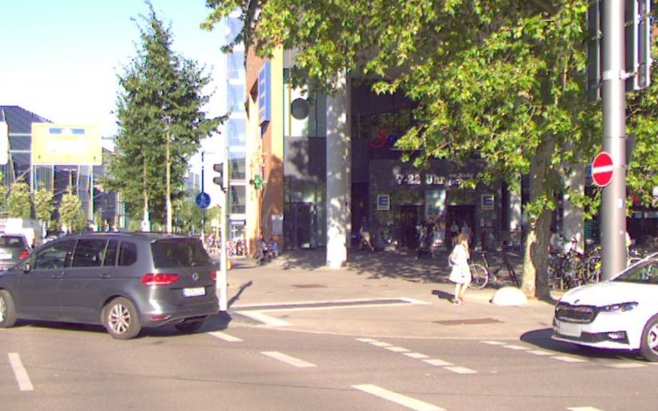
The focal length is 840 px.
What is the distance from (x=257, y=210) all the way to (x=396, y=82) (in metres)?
33.9

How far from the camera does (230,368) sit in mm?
9331

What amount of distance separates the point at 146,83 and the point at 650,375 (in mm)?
18125

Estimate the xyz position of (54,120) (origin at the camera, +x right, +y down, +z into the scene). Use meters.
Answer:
(-15.26, -4.54, 46.29)

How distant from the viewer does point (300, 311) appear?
16660mm

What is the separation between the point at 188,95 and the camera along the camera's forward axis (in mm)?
24684

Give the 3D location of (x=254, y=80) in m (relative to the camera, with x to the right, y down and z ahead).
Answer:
(-4.71, -7.48, 52.66)

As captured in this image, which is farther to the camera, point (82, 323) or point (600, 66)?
point (600, 66)

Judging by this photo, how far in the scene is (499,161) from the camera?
19287mm

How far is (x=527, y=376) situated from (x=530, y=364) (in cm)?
93

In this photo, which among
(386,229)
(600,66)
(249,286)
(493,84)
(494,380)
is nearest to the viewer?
(494,380)

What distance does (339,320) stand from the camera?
600 inches

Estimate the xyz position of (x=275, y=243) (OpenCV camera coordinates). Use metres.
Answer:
(-2.70, 1.86, 41.96)

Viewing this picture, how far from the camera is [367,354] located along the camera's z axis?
35.5 ft

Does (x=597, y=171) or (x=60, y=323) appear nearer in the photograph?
(x=60, y=323)

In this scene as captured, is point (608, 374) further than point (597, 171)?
No

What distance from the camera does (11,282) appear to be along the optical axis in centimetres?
1401

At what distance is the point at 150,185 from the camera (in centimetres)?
3669

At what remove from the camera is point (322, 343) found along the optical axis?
39.1 ft

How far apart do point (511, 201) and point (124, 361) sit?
4140cm

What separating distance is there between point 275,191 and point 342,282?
20806mm

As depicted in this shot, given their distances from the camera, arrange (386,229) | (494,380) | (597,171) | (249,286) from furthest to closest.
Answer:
(386,229)
(249,286)
(597,171)
(494,380)

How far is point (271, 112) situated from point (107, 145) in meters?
10.2
